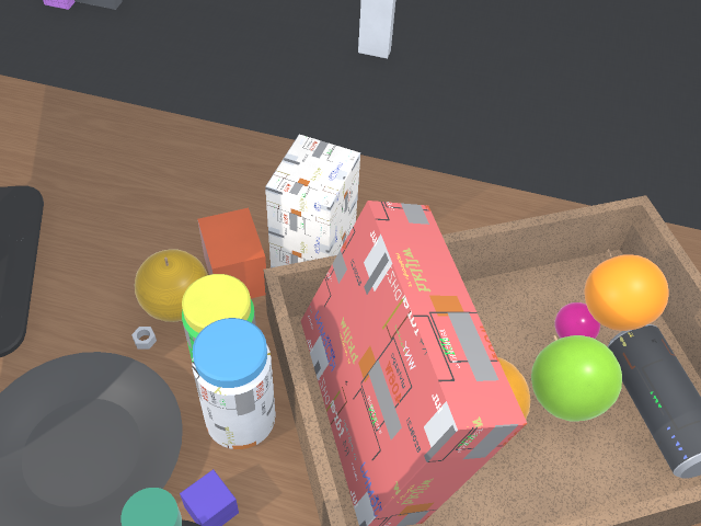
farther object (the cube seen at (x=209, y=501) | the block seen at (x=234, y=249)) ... block
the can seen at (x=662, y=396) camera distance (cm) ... 67.6
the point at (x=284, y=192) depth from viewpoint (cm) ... 70.3
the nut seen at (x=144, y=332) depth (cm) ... 74.8
